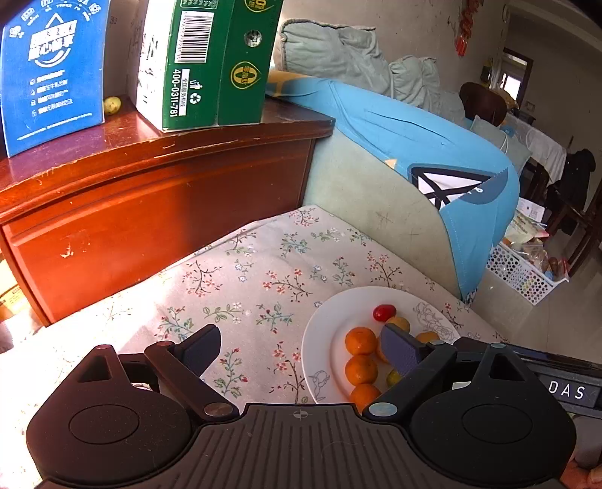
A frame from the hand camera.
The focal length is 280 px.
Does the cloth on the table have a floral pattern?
Yes, it does.

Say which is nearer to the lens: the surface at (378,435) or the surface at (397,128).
surface at (378,435)

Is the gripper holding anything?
No, it looks empty.

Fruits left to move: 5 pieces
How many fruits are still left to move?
5 pieces

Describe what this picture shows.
A dark gripper reaches over a floral tablecloth with a white plate of small fruit, beside a reddish-brown wooden cabinet with boxes on top and a sofa partly draped in blue.

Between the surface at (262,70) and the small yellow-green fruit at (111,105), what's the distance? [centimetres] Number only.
21.5

